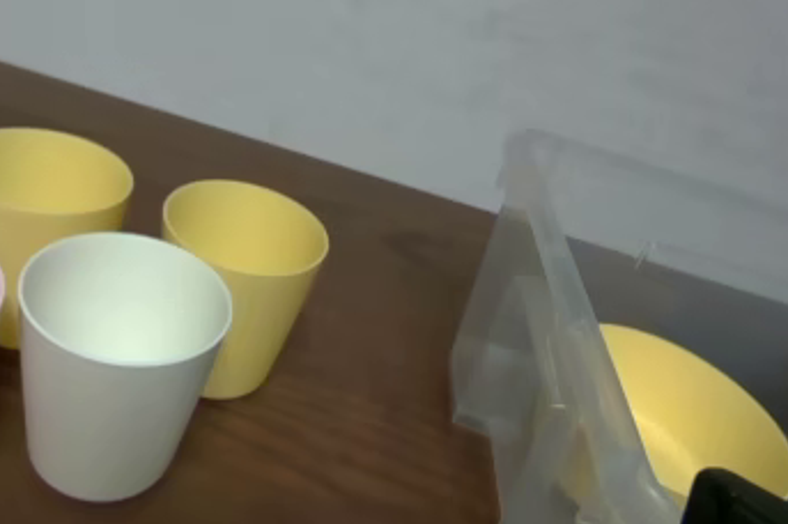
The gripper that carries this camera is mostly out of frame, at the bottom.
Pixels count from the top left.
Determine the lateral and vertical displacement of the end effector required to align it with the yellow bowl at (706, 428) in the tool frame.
Move the gripper 195 mm right and 168 mm down.
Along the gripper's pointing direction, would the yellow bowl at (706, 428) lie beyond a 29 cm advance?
No
